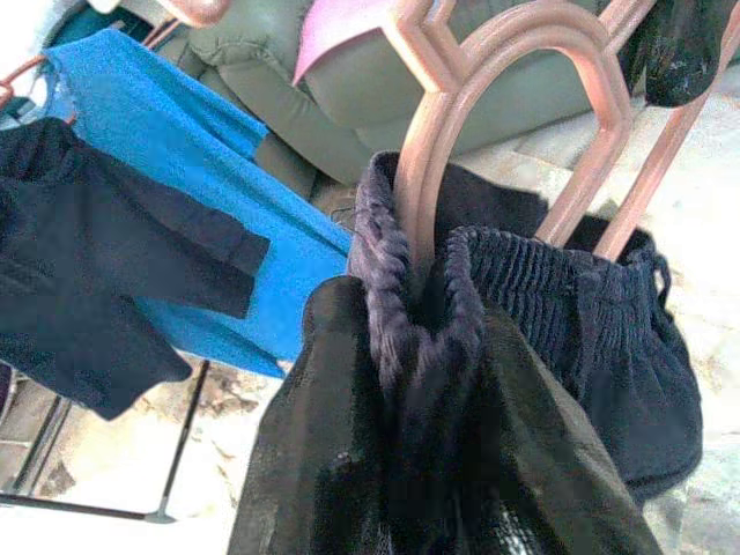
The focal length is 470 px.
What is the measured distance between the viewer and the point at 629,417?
13.4cm

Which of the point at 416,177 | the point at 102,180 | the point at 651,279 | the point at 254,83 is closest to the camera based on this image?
the point at 416,177

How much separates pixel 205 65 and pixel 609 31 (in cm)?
102.2

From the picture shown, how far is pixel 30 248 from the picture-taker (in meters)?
0.58

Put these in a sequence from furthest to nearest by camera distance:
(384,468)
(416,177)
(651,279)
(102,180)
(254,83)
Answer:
(254,83) > (102,180) > (651,279) > (416,177) > (384,468)

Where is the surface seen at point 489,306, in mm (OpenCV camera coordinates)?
(20, 5, 79)

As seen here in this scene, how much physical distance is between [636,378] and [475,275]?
67 mm

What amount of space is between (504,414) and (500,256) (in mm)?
54

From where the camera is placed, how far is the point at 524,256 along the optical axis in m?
0.11

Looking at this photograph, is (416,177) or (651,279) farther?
(651,279)

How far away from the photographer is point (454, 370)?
6.1 cm

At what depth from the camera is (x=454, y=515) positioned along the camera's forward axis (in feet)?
0.21

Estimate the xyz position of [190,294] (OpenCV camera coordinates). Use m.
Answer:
(-0.273, 0.026, 0.704)

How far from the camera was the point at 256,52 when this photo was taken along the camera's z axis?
92.1 cm

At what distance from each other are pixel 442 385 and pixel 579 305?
7.3 centimetres

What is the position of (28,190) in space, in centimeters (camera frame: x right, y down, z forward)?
(-40.6, -10.2, 55.2)

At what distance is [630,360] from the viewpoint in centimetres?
13.2

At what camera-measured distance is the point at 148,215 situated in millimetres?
644

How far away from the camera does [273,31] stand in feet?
2.98

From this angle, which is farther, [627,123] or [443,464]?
[627,123]

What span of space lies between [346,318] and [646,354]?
0.10 m

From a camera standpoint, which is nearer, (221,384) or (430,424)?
(430,424)

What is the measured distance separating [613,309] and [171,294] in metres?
0.67
